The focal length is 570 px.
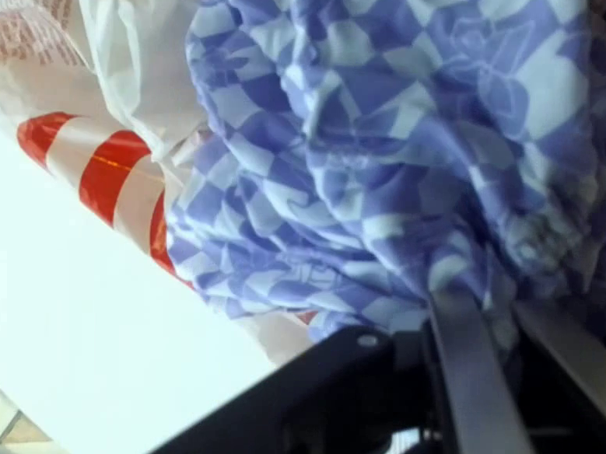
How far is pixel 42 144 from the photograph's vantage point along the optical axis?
0.36 meters

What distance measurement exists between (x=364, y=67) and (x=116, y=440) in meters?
0.64

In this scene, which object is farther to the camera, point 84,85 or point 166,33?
point 84,85

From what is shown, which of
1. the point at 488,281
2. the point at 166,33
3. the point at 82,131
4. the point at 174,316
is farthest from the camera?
the point at 174,316

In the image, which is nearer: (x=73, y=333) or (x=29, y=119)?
(x=29, y=119)

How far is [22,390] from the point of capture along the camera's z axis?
0.63 meters

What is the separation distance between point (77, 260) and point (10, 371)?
0.676 feet

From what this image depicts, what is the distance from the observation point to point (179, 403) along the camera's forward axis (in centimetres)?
59.7

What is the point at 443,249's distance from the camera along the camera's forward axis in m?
0.13

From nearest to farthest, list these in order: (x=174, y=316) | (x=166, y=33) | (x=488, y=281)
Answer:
(x=488, y=281), (x=166, y=33), (x=174, y=316)

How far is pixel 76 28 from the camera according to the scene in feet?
1.09

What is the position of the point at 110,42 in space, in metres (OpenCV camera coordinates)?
(-0.088, -0.086, 0.273)

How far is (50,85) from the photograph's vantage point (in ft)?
1.19

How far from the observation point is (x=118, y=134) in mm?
350

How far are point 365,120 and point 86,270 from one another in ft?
1.36

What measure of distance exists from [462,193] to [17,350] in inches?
22.50

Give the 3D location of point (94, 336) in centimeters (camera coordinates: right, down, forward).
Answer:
(-19.2, 10.2, 55.3)

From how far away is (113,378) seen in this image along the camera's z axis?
0.59m

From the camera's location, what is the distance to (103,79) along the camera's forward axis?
0.924ft

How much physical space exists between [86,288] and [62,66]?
0.22m

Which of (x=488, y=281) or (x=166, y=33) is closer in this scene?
(x=488, y=281)

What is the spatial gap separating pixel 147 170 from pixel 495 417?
299 millimetres

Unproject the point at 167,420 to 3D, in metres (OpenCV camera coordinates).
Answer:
(-0.141, 0.205, 0.622)
